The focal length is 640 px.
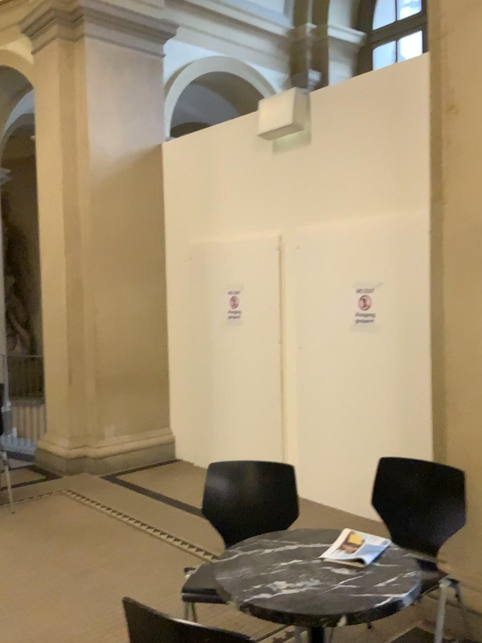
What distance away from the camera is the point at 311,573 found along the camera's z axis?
1.94m

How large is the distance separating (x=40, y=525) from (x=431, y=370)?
2930 millimetres

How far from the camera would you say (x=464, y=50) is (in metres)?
2.82

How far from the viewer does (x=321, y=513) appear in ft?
14.9

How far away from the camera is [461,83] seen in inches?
111

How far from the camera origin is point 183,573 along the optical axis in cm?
345

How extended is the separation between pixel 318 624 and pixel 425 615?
5.07 ft

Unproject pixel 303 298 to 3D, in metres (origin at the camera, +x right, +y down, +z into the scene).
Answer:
(0.48, -0.18, 4.91)

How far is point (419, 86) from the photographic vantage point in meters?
4.10

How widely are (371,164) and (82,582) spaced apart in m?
3.22

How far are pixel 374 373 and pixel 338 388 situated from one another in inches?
13.6

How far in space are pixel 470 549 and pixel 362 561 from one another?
1.14 meters

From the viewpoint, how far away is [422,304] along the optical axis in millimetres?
4148

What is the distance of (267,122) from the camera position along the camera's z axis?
4.98 meters

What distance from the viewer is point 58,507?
4785 mm

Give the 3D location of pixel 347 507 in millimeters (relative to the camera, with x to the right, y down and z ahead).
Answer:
(774, 1345, 4600)

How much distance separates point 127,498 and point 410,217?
117 inches

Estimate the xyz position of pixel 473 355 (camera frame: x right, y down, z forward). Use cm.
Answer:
(104, 15, 285)
